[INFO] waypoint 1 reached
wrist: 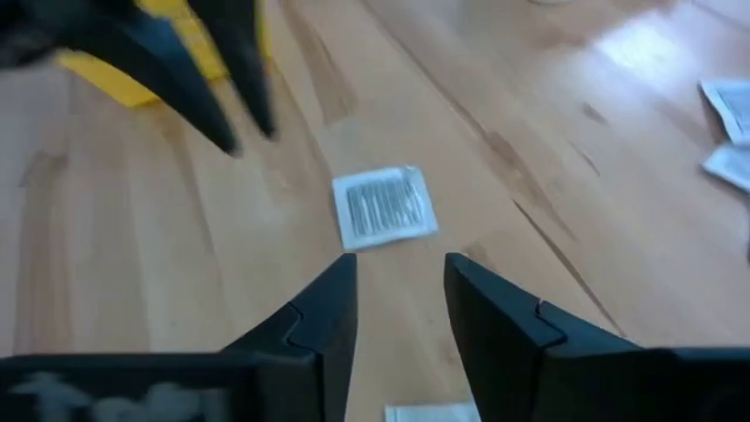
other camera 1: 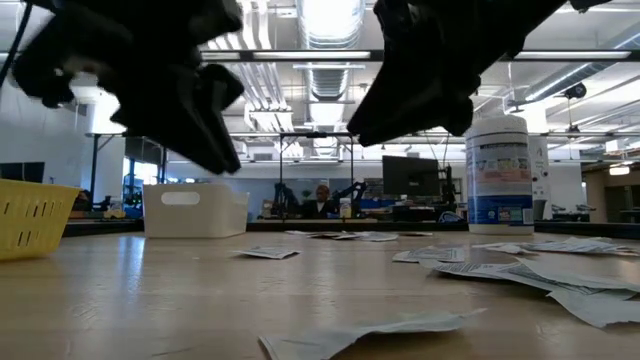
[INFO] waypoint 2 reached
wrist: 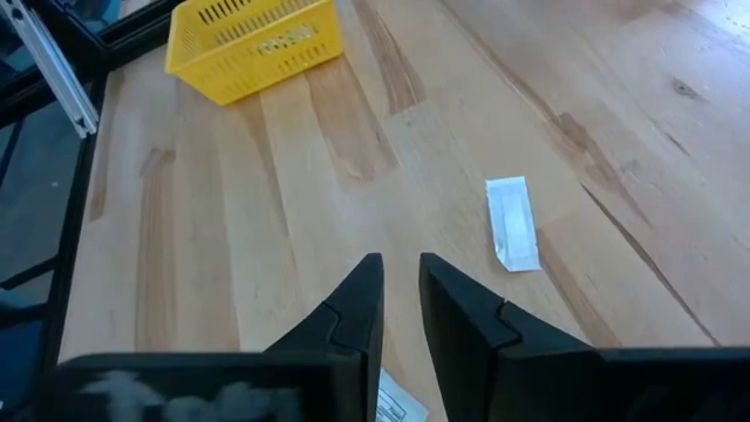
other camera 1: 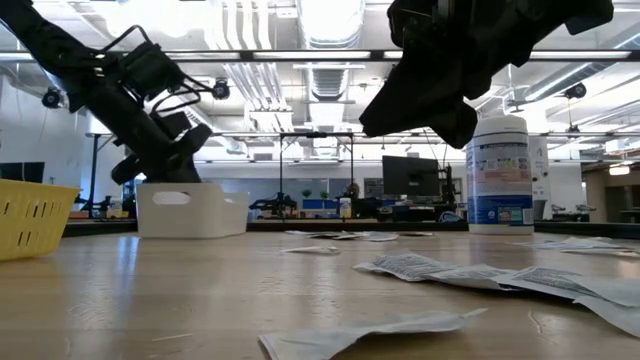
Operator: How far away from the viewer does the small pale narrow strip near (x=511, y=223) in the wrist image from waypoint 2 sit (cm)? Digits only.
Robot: 21.4
